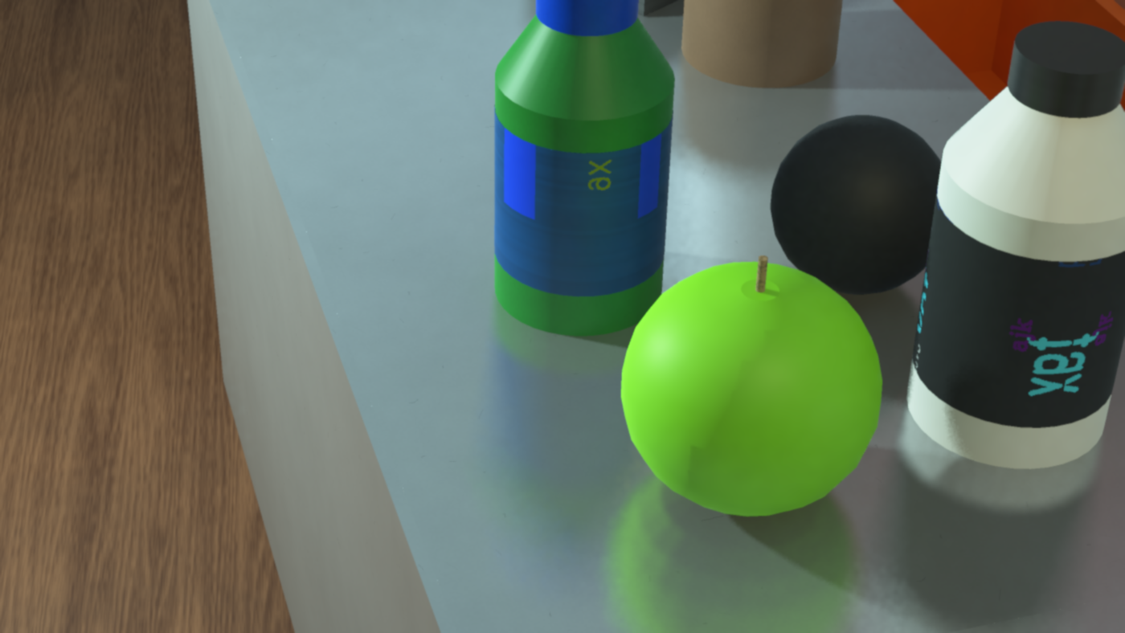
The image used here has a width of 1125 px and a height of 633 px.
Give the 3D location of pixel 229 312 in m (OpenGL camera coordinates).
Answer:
(-0.153, 0.002, -0.930)

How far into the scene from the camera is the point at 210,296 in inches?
42.32

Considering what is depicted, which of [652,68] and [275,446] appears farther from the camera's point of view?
[275,446]

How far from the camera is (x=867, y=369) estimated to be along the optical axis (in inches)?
21.07

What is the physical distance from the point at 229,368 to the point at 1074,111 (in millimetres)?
538

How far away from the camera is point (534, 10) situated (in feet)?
2.653

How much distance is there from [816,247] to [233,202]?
30.7 centimetres

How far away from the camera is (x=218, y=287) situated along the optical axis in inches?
37.96

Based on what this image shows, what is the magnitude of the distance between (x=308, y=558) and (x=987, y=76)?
0.440 meters

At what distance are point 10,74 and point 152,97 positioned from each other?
9.6 cm

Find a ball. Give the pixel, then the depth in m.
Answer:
(857,203), 0.613 m

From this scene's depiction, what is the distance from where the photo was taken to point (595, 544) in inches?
21.64

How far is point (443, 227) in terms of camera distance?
67.7 centimetres

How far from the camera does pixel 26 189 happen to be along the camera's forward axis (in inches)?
45.59

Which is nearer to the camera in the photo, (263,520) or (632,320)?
(632,320)

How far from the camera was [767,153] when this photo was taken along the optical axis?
0.722 m

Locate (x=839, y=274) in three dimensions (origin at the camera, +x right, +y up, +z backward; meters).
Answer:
(0.085, 0.013, -0.625)

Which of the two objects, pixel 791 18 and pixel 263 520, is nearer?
pixel 791 18
